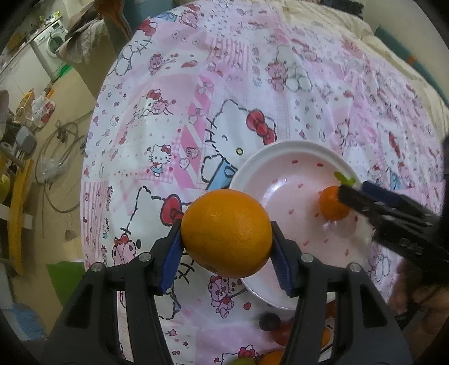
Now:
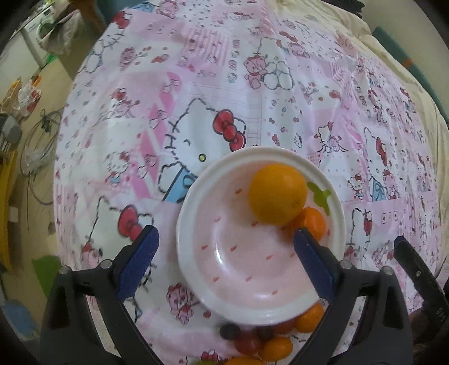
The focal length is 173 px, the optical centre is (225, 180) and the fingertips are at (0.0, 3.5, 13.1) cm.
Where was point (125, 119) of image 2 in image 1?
[164, 115]
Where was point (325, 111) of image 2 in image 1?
[342, 109]
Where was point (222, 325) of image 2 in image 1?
[261, 317]
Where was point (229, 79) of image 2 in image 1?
[255, 83]
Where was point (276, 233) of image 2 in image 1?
[309, 220]
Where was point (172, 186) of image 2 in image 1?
[215, 176]
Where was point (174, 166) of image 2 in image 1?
[215, 158]
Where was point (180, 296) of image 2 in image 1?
[221, 286]
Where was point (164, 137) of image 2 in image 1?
[204, 132]
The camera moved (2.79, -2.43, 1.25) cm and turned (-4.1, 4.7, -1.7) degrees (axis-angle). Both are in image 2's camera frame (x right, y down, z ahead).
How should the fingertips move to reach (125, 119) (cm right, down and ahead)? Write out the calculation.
Match in image 1: (164, 115)
Lens distortion: too large to triangulate
Depth: about 16.9 cm
Right of the camera: about -11.6 cm
Down from the camera: about -7.1 cm
Offset = (right, down, depth) - fingertips = (-11.6, -7.1, 16.9) - (0.0, 3.5, 13.1) = (-11.6, -10.6, 3.8) cm
Is that point where the fingertips would close? no
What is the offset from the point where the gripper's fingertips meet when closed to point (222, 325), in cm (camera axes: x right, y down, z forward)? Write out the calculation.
Match in image 1: (261, 317)
Lens distortion: too large to triangulate
Depth: about 14.5 cm
Right of the camera: about -0.4 cm
Down from the camera: about 16.5 cm
Offset = (right, down, depth) - fingertips = (-0.4, 16.5, 14.5) - (0.0, 3.5, 13.1) = (-0.4, 13.0, 1.4) cm
Is that point where the fingertips would close? no
